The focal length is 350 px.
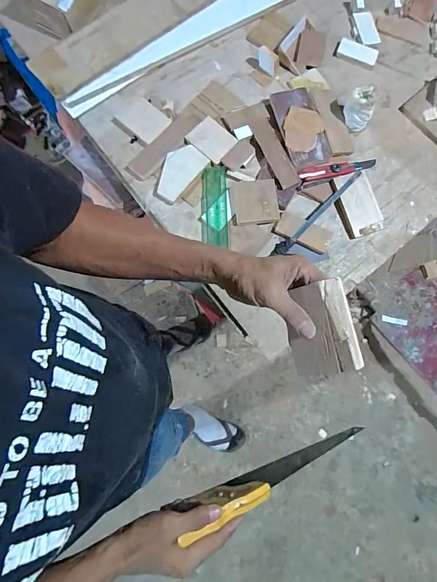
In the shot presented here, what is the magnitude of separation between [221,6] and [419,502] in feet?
5.569

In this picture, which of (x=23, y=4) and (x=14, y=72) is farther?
(x=14, y=72)

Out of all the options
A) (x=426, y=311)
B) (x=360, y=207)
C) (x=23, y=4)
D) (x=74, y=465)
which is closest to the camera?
(x=74, y=465)

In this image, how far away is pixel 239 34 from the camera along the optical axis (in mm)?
808

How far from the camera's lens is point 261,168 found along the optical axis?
30.30 inches

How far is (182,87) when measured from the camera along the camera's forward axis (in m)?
0.803

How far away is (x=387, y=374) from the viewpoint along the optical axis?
4.393ft

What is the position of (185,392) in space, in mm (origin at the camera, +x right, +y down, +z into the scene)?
(-103, 359, 1416)

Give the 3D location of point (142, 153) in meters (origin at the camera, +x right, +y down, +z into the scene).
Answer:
(-0.162, -0.316, 0.790)

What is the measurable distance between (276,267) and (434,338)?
3.725 feet

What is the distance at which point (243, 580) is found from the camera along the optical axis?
51.58 inches

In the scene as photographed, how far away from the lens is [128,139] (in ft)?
2.617

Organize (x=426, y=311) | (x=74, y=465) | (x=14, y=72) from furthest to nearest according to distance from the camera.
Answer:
(x=14, y=72) → (x=426, y=311) → (x=74, y=465)

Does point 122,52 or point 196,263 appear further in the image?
point 122,52

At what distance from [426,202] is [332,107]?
315 mm

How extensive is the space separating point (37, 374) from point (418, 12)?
1.132 meters

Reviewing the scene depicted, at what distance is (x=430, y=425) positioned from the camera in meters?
1.301

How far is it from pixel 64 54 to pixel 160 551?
3.024 ft

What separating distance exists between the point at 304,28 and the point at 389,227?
529mm

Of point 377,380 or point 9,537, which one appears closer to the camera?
point 9,537

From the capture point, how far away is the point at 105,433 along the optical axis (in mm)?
376

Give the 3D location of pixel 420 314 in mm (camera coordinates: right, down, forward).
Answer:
(768, 80, 1237)

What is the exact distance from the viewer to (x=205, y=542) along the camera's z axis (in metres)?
0.466
